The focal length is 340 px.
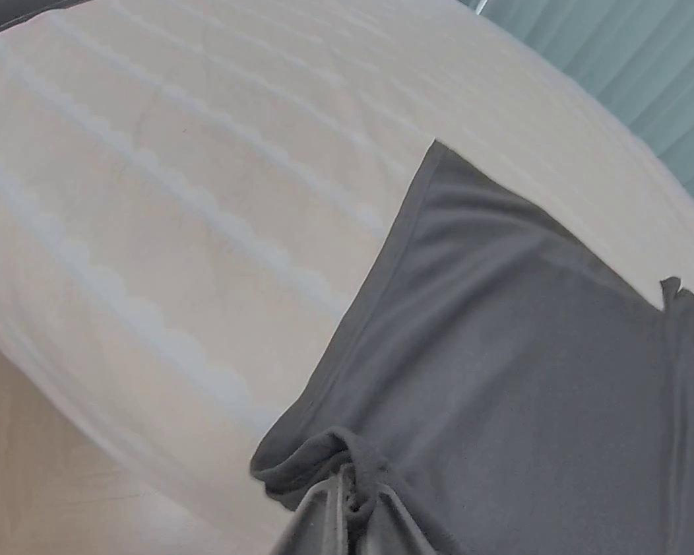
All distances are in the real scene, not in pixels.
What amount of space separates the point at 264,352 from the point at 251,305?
1.10 inches

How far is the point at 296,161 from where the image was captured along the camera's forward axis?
259mm

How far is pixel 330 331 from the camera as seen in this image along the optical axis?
0.19 metres

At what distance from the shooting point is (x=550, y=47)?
119.5 centimetres

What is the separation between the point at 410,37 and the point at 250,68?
0.37m

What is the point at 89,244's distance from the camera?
0.17 meters

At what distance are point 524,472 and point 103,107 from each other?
0.40 metres

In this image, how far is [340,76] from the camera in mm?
362

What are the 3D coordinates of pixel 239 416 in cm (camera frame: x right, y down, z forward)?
(-5.3, 6.7, 15.5)

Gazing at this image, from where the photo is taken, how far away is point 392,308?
0.21 m

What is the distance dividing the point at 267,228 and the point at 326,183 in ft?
0.22

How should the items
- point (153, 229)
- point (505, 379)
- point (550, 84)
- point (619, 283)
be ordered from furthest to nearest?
point (550, 84) → point (619, 283) → point (505, 379) → point (153, 229)

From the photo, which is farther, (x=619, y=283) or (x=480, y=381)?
(x=619, y=283)

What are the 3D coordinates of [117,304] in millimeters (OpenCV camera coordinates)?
(-121, 12, 161)

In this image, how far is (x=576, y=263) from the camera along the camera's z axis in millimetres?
313

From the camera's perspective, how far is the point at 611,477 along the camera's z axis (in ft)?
0.61

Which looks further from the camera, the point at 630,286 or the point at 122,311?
the point at 630,286

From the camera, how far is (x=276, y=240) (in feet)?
0.70

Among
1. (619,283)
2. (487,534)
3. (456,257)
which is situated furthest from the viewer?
(619,283)

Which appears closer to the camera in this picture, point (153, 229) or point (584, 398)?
point (153, 229)

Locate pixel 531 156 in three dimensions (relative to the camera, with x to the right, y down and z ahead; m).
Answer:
(0.252, -0.170, 0.429)

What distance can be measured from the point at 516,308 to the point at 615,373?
12.9 cm

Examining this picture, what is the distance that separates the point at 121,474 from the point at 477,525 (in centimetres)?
53.7
